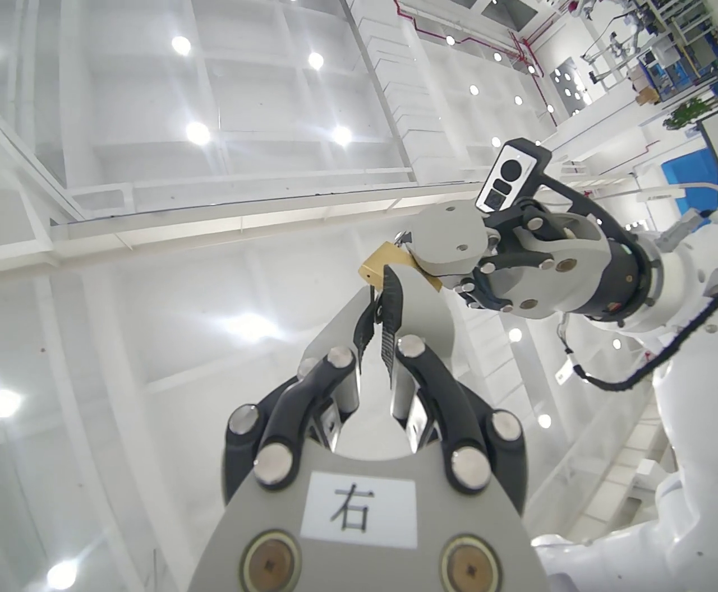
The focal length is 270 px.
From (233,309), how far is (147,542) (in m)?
1.767

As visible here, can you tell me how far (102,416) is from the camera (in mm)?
1704

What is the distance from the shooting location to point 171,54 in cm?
250.1

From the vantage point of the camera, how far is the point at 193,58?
8.366 ft

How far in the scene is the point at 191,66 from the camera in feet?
8.353

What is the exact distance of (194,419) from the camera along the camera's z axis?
6.730ft

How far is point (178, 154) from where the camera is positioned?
238.1 centimetres

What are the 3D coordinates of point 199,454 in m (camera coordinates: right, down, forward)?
(-1.259, 1.383, 2.012)

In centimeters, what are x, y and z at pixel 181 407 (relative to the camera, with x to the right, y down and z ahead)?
(-140.8, 101.2, 204.1)

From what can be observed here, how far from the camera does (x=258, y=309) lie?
2393 mm

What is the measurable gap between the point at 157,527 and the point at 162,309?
154.5cm

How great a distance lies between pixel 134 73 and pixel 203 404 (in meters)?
3.194

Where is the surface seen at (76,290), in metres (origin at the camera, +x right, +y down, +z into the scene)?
(-2.041, 0.072, 1.782)

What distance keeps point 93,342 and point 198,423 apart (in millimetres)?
971

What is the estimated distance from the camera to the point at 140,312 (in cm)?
203.5

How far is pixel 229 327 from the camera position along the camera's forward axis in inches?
89.57

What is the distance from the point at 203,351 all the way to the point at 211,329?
0.185 meters

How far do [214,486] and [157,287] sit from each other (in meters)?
1.648
